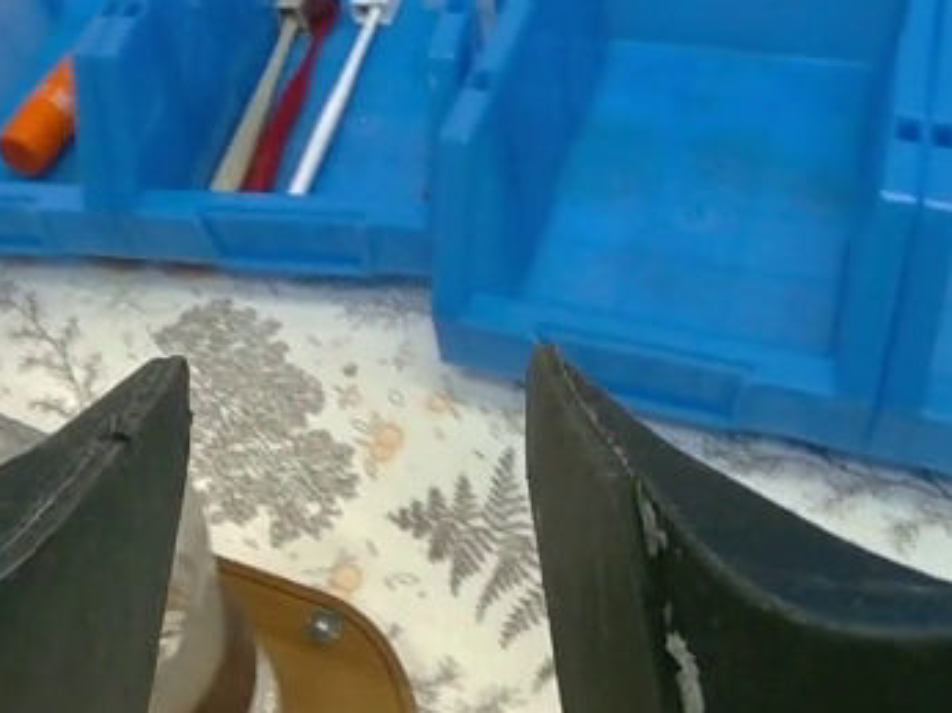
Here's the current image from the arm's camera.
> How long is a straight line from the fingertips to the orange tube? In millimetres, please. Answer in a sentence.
Right now, the orange tube is 444 mm from the gripper tips.
